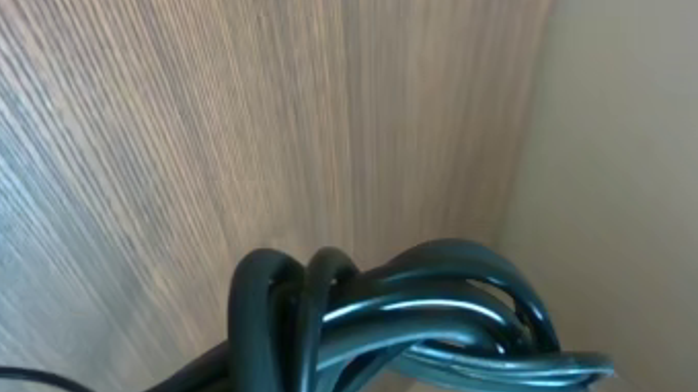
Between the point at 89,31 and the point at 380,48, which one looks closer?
the point at 89,31

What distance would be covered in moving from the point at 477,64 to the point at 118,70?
31.3 cm

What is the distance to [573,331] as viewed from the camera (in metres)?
0.857

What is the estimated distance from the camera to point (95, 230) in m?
0.270

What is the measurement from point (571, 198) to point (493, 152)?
11.9cm

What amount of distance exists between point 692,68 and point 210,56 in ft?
1.284

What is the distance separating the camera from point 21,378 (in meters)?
0.278

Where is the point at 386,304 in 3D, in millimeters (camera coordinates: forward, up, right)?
(100, -16, 5)

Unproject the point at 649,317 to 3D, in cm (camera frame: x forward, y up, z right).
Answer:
(73.9, -13.1, 32.0)

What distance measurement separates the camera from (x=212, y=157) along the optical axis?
0.307 m

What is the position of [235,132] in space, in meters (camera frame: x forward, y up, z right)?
(0.310, 0.030, -0.054)

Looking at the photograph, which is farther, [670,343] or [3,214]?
[670,343]

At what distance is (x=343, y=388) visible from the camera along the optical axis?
3.74 inches

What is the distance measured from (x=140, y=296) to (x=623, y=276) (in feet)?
1.842

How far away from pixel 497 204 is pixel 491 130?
156 mm

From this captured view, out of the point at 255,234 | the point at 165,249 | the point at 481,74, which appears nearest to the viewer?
the point at 165,249

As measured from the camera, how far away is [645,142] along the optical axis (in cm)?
58.7

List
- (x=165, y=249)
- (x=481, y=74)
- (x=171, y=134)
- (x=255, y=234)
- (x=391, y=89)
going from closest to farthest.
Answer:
1. (x=171, y=134)
2. (x=165, y=249)
3. (x=255, y=234)
4. (x=391, y=89)
5. (x=481, y=74)

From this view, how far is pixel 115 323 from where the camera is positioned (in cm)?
31.4

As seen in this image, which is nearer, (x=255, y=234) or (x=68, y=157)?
(x=68, y=157)

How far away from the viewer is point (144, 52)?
24.3 cm

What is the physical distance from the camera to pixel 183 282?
341 mm
